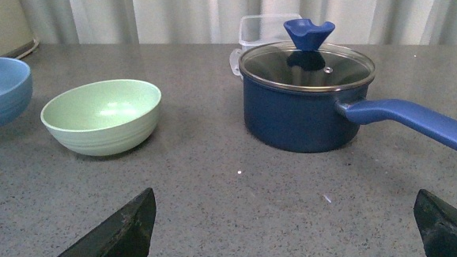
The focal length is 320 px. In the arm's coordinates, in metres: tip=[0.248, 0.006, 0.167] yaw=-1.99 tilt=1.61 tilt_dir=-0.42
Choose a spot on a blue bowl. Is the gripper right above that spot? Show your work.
Blue bowl: pixel (16, 86)
Going straight down, the gripper lands: below the image
Gap right in the image ~ -0.282 m
Gap up in the image ~ 0.259 m
Image right, in the arm's axes = (cos(yaw), sin(yaw)) = (cos(-1.99), sin(-1.99)) = (-0.407, -0.913)
Image up, in the arm's axes = (-sin(yaw), cos(yaw)) = (0.913, -0.407)
Move = gap right * image right + gap up * image up = -0.282 * (-0.407, -0.913) + 0.259 * (0.913, -0.407) = (0.351, 0.152) m
Target = tip + move = (0.248, 0.006) + (0.351, 0.152) = (0.599, 0.158) m
Length of the move = sqrt(0.351**2 + 0.152**2) = 0.382 m
Lined up (within 0.02 m)? 0.382 >= 0.02, so no
